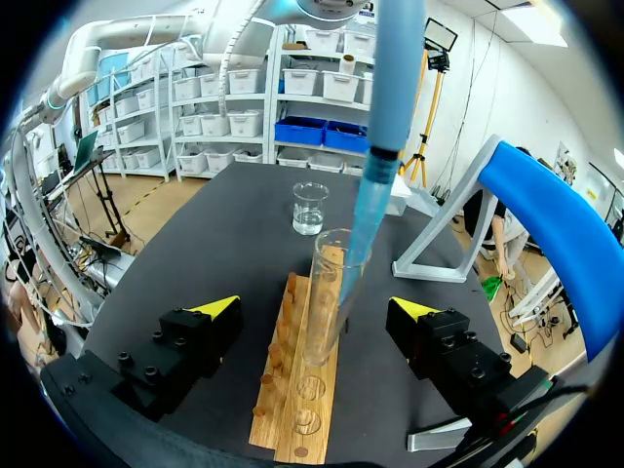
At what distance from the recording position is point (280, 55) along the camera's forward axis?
3.970 ft

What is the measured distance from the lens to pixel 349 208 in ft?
1.606

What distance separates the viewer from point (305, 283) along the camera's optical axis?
0.287 metres

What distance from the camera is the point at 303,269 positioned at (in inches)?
12.87

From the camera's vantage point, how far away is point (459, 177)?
213.6 centimetres

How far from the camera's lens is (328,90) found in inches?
52.83

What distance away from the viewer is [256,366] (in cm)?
19.6

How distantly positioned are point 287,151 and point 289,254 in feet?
6.131

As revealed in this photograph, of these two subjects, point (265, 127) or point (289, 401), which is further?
point (265, 127)

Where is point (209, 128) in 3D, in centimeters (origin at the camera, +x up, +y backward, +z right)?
(98.3, -166.4, -105.3)

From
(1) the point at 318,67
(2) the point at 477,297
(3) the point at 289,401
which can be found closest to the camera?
(3) the point at 289,401

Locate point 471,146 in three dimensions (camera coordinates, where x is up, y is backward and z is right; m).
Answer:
(1.007, -1.867, 1.933)

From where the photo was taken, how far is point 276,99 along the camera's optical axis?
1479mm

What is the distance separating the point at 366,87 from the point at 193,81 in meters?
1.612

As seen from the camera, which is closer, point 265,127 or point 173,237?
point 173,237

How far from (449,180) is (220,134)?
269.0cm

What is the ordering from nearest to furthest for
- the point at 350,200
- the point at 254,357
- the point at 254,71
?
the point at 254,357
the point at 350,200
the point at 254,71

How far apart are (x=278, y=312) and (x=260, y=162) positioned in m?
1.848

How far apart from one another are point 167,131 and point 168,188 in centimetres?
94.2

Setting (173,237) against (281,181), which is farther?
(281,181)

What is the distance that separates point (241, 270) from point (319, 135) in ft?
5.053

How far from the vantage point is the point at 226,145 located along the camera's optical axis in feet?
6.777

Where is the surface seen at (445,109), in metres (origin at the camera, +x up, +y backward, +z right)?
(1.314, -1.675, 1.438)
